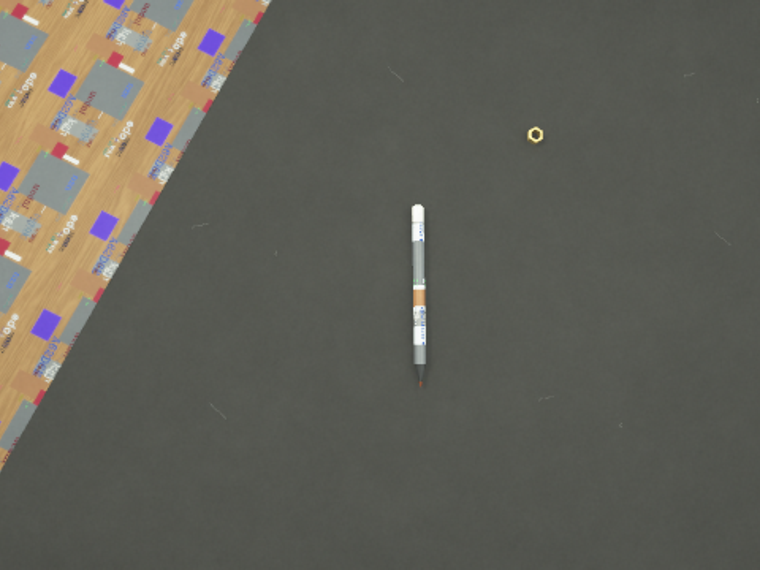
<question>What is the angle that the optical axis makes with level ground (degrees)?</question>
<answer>83 degrees</answer>
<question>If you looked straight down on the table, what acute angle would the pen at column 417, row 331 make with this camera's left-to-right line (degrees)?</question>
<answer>90 degrees</answer>
